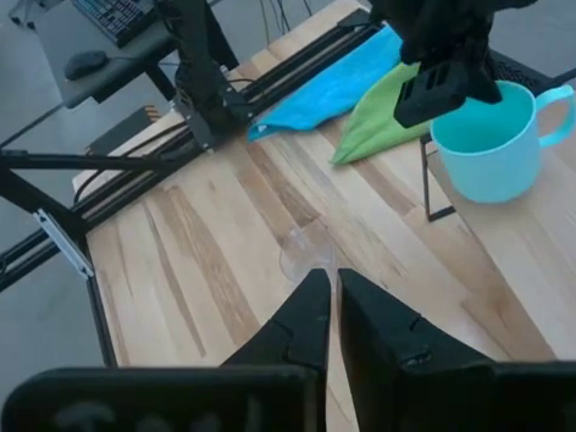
Query: How far apart sideways are the gripper tips and the cyan handled mug, and in what direction? A rough figure will do.
Result: 16 centimetres to the right
Query: Is the gripper going to be short of the cyan handled mug even after moving 10 centimetres in the direction it points? Write 1 for yes and 0 for no.
Result: 1
